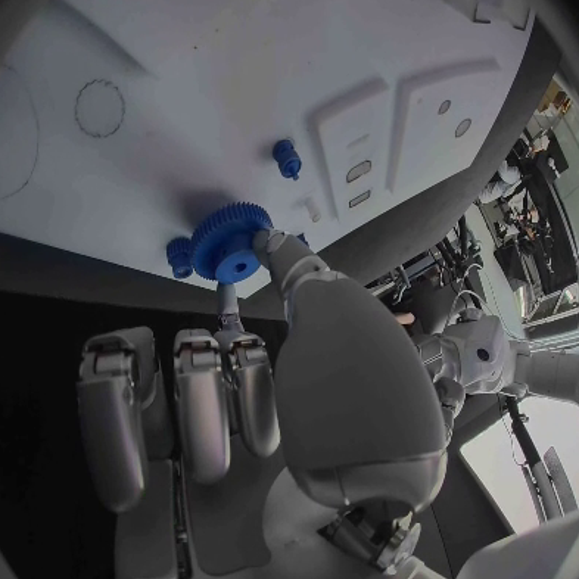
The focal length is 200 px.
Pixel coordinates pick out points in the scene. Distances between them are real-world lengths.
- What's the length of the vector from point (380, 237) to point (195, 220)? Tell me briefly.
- Approximately 31.2 cm.
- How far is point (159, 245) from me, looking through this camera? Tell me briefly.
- Somewhere near 12.9 cm.
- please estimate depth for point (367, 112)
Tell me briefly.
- About 10.2 cm from the camera.
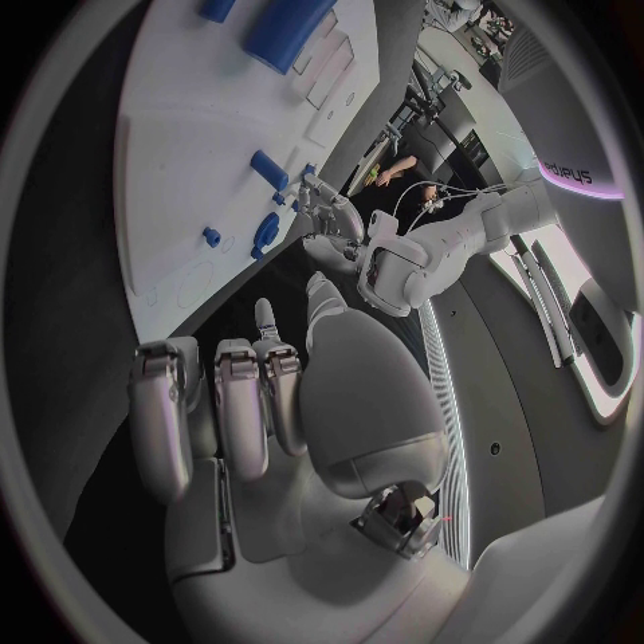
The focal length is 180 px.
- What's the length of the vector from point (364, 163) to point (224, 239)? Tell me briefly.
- Approximately 172.2 cm.
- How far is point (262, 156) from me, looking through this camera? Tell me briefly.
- Somewhere near 13.6 cm.
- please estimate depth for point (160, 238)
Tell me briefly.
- About 9.4 cm from the camera.
